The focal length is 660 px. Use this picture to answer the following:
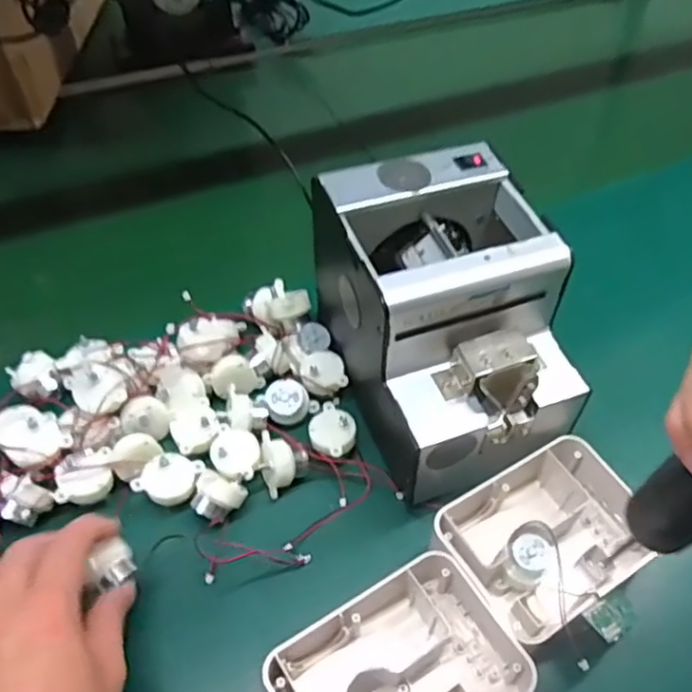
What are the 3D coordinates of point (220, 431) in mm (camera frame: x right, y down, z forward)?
(-85, 60, 461)

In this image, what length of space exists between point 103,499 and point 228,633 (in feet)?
0.41

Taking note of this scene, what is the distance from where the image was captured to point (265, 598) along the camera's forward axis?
0.42 metres

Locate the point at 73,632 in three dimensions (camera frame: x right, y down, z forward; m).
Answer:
(-0.130, 0.138, 0.317)

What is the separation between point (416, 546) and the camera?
43.5 centimetres

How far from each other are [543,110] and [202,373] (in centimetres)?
94.5

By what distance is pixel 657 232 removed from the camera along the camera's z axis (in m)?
1.14

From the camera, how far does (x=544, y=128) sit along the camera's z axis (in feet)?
3.97

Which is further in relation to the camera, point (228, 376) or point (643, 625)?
point (228, 376)

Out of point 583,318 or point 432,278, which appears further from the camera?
point 583,318

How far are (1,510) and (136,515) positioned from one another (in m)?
0.08

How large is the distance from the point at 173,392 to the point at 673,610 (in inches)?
14.77

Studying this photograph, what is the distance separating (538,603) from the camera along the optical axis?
39.8cm

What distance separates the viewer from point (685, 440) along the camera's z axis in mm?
214

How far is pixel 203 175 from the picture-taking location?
91.5cm

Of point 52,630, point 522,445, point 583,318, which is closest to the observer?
point 52,630

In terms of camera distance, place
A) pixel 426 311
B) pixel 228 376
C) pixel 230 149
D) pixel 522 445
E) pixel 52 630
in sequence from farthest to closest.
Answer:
pixel 230 149 → pixel 228 376 → pixel 522 445 → pixel 426 311 → pixel 52 630

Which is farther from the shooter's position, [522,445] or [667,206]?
[667,206]

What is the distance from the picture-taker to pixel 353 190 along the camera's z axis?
16.85 inches

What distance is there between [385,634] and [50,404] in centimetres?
27.6

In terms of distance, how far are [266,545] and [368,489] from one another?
0.08 m

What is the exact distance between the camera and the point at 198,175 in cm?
91.3

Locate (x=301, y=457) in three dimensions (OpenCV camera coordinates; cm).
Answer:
(-2.9, 7.7, 44.6)
